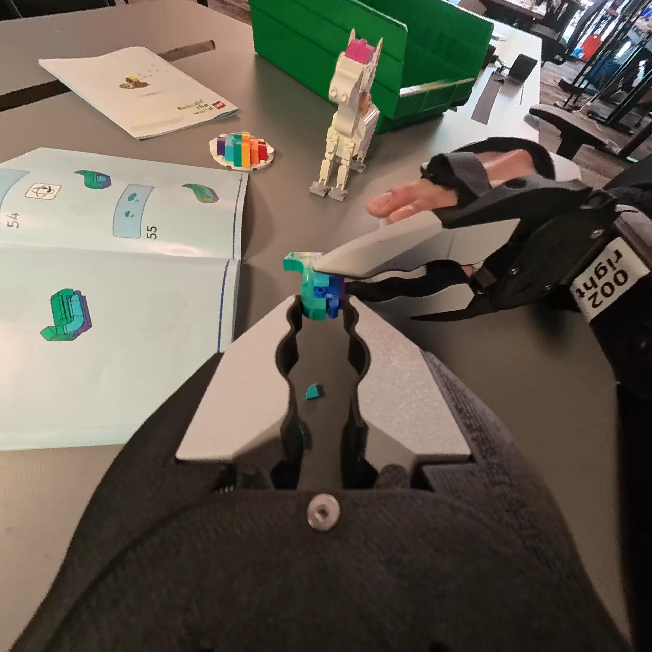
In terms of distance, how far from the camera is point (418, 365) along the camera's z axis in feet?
0.294

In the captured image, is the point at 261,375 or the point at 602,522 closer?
the point at 261,375

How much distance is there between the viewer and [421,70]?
0.447m

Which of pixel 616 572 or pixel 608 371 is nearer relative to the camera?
pixel 616 572

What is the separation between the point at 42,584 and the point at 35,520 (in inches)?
0.96

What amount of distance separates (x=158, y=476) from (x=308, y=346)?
130 millimetres

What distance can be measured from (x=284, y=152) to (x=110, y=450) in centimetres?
30.9

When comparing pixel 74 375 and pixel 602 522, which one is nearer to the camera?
pixel 74 375

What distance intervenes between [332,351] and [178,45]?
51.4cm

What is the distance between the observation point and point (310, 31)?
34.4cm

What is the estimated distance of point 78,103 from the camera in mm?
278

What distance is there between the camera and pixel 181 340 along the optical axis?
15.7 centimetres

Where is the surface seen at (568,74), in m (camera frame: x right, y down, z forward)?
(3.567, -3.697, 4.022)

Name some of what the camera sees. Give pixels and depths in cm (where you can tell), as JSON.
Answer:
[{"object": "closed booklet", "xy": [141, 91], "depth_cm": 30.8}, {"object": "white brick animal", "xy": [349, 116], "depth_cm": 22.5}, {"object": "grey table", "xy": [458, 370]}, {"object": "open instruction booklet", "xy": [106, 300], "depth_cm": 15.8}, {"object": "green bin", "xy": [333, 44], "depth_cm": 33.3}, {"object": "rainbow brick disc", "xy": [241, 150], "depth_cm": 26.8}]

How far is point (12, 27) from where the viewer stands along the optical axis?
330mm

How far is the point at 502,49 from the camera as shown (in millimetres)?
1327

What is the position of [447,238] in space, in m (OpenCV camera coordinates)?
(0.059, -0.042, 0.133)

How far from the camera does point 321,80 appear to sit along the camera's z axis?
37.5 centimetres
